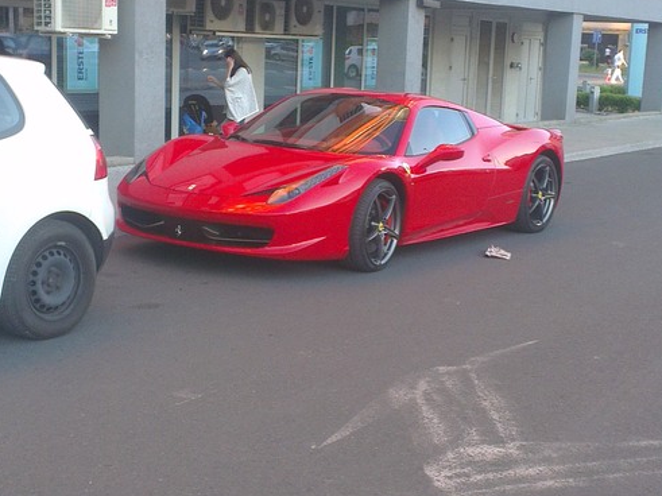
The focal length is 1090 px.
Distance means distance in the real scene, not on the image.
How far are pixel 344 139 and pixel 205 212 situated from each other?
1.61 meters

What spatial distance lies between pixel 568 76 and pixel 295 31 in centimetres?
771

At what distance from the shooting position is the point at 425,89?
2258 cm

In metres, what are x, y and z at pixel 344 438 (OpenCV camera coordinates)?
(0.06, 0.88, 5.03)

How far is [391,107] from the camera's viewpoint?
9458 mm

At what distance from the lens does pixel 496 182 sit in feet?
33.2

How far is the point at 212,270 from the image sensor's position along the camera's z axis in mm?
8416

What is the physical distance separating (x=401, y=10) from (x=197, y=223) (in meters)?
10.9

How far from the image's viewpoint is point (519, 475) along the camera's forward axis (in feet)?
15.4

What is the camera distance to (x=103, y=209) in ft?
21.8

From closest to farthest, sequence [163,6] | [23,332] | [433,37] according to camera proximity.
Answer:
[23,332] < [163,6] < [433,37]

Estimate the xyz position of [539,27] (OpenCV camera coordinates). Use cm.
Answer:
(494, -521, 2592)

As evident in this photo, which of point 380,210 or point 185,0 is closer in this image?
point 380,210

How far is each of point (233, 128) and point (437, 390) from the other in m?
4.55

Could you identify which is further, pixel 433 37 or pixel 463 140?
pixel 433 37

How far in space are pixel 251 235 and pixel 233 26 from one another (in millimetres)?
9954

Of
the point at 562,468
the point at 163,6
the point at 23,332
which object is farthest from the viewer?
the point at 163,6

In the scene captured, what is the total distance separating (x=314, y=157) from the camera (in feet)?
28.3

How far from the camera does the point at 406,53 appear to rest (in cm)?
1808

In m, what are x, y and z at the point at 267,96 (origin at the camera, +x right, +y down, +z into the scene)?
(-1.12, -2.69, 19.41)

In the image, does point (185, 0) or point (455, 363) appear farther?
point (185, 0)

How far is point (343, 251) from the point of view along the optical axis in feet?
27.3

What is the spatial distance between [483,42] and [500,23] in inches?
27.8
